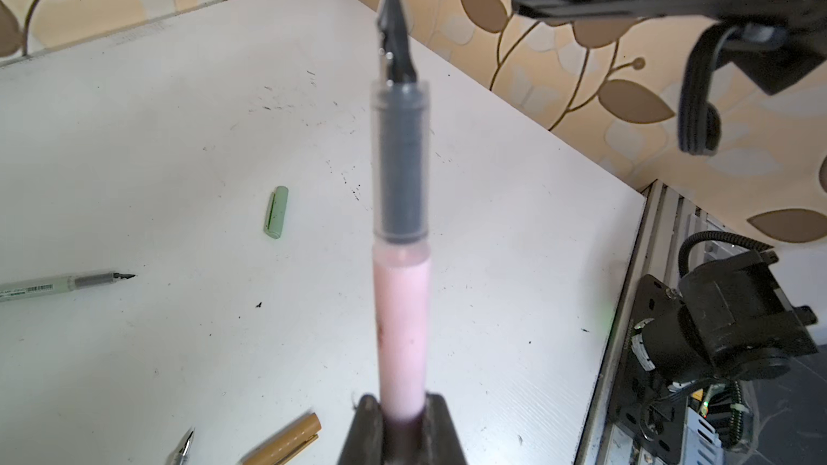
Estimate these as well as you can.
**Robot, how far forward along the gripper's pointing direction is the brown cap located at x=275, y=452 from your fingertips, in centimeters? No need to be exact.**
10 cm

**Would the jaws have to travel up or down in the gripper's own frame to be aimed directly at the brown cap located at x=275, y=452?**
down

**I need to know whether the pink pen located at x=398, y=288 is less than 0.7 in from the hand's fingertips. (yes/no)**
no

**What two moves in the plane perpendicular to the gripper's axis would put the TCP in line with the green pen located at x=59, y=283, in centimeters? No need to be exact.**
left by 27 cm, down by 9 cm

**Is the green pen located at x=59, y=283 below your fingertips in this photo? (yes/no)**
no

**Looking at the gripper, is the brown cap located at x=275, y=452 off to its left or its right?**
left

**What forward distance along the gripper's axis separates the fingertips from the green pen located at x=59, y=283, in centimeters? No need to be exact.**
17 cm

